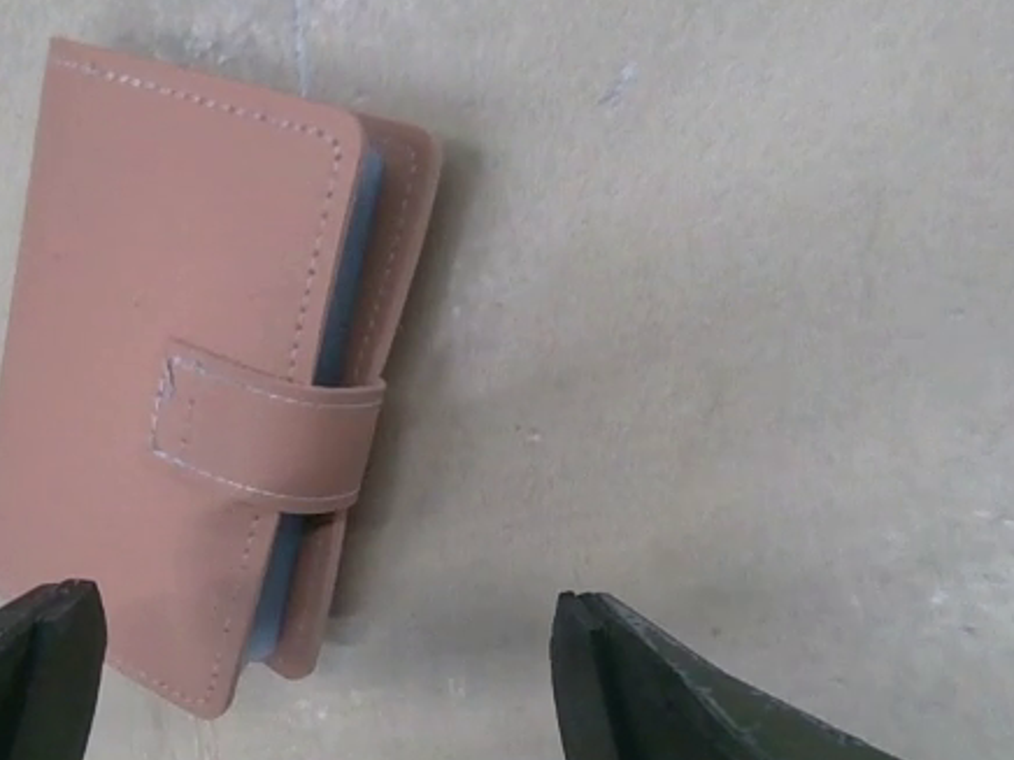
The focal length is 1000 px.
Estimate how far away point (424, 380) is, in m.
0.19
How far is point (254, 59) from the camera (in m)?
0.18
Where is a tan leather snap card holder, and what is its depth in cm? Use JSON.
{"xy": [229, 198], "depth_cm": 15.7}
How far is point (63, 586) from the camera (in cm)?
13.7
